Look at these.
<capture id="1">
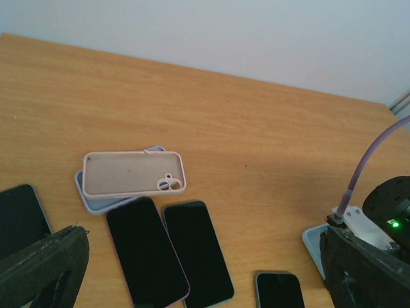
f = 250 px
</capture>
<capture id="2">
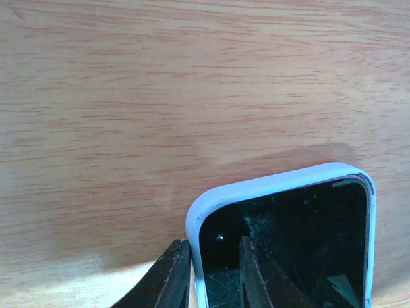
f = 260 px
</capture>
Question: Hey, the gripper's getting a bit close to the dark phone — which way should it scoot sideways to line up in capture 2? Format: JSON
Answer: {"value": "right"}

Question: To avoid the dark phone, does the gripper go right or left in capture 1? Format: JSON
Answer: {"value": "left"}

